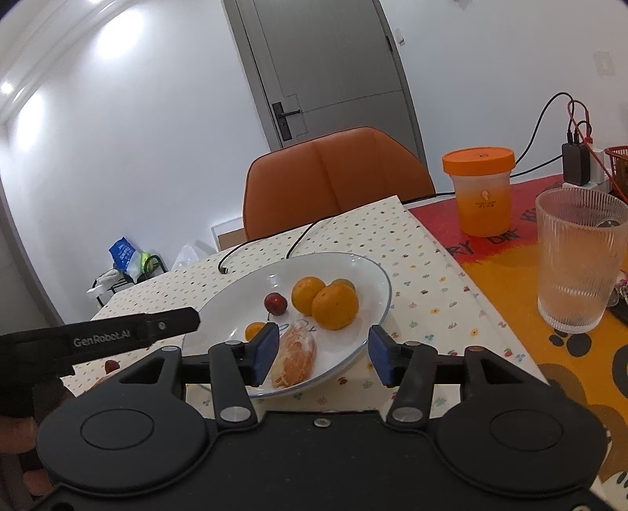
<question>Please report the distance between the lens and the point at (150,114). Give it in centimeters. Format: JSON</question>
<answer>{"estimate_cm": 147.3}</answer>
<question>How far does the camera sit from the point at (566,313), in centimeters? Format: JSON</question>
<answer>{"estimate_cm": 17.2}</answer>
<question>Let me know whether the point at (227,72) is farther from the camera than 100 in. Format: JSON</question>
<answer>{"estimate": false}</answer>
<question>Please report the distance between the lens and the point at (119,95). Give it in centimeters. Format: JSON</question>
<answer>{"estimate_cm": 138.4}</answer>
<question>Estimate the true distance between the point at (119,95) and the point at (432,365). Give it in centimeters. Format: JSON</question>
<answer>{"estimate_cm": 222.5}</answer>
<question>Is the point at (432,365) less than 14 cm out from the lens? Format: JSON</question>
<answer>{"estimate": true}</answer>
